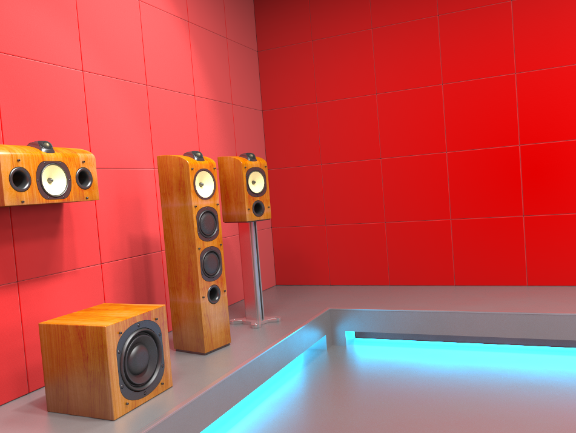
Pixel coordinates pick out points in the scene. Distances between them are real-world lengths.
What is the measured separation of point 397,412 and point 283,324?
998 millimetres

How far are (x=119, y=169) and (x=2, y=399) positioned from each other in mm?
1278

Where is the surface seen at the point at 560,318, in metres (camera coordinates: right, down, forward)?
(1.54, 0.57, 3.01)

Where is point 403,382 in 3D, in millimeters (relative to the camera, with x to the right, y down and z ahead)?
(608, 878, 2830)

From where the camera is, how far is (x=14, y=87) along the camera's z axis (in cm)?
241

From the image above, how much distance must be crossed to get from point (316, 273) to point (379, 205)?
0.79 metres

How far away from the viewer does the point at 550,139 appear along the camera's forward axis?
145 inches

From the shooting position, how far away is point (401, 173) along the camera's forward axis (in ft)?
13.5

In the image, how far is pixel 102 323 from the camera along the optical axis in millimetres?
2042

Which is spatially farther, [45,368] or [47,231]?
[47,231]

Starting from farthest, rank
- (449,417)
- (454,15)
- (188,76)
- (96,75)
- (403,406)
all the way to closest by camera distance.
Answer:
(454,15) → (188,76) → (96,75) → (403,406) → (449,417)

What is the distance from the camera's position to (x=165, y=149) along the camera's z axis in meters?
3.35

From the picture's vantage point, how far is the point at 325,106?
4.34 m

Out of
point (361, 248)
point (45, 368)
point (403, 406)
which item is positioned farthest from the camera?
point (361, 248)

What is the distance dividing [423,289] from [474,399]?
148 centimetres

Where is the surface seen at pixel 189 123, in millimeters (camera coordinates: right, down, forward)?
(-658, -623, 3609)

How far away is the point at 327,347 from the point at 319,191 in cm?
139

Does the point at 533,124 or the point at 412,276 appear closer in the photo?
the point at 533,124

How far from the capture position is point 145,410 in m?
2.09

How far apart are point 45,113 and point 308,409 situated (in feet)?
6.18

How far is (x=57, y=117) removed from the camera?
2611 millimetres

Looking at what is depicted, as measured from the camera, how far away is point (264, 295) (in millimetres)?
4231

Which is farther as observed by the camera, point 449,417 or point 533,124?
point 533,124
